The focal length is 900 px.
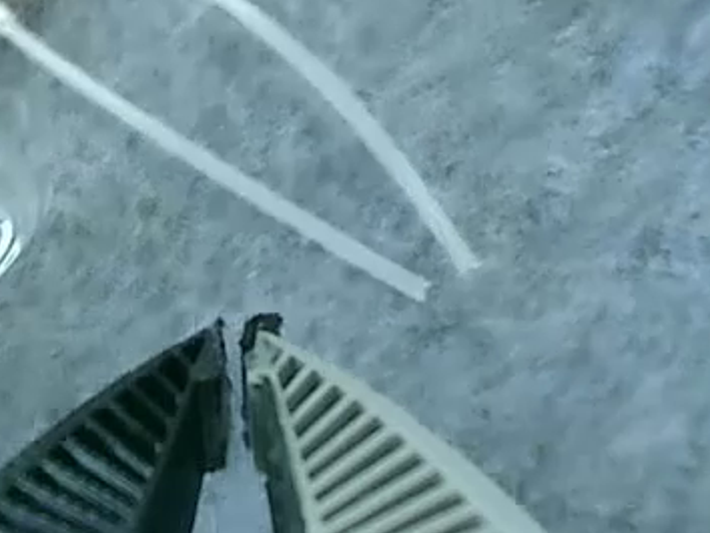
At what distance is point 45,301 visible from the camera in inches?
6.06

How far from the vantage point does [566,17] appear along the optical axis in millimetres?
124

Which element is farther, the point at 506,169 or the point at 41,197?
the point at 41,197

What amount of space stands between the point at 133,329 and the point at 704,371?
85mm

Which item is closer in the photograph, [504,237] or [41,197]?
[504,237]

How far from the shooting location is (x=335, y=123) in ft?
0.45

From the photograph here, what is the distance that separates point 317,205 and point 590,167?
1.54 inches

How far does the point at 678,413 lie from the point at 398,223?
0.146ft

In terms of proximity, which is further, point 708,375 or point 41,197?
point 41,197

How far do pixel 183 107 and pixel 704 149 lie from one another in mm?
76

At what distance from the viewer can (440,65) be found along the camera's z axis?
130mm

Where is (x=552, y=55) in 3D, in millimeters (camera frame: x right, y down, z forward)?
(27, -29, 125)

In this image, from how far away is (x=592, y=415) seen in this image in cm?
12.8

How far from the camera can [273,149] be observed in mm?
139

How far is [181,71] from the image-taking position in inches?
5.62

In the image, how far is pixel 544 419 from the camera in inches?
5.12

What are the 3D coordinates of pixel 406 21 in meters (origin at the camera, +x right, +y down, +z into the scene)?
(0.007, -0.036, 0.131)

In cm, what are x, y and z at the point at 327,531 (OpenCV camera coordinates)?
(-0.3, 2.6, 9.2)

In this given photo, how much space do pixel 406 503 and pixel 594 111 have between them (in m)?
0.06

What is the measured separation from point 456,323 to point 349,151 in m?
0.03

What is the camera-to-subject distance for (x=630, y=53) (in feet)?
0.40
